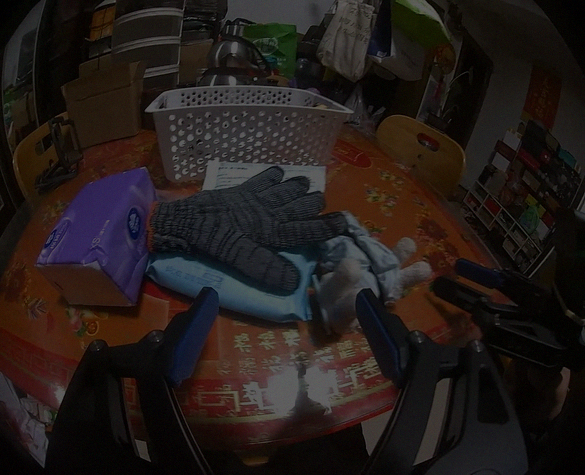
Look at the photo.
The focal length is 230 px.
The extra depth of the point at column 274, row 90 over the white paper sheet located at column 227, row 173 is 14.2 cm.
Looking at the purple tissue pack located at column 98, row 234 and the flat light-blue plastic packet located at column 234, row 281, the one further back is the flat light-blue plastic packet.
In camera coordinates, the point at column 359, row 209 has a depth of 32.9 cm.
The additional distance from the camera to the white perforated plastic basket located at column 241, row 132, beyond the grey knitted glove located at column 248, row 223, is 7.2 cm.
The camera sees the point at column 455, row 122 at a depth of 167.2 cm.
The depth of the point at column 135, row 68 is 32.8 cm.
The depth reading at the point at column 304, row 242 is 20.0 cm.
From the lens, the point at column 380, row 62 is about 65.3 cm away.
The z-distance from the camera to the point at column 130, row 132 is 43.2 cm.
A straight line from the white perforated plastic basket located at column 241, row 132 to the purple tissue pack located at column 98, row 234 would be 21.4 cm long.
